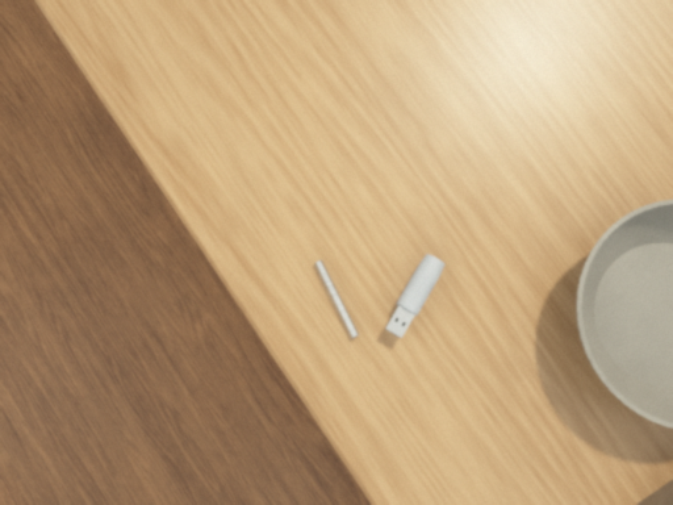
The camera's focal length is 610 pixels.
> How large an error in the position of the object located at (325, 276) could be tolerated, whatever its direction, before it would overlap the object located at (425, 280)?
1.2 cm
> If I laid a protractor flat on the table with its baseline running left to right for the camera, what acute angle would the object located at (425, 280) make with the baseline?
59°
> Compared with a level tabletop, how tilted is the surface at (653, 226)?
49°
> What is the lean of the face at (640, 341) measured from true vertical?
90°
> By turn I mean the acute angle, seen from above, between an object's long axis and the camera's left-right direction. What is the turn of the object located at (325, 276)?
63°
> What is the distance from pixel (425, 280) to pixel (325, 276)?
4.5 cm
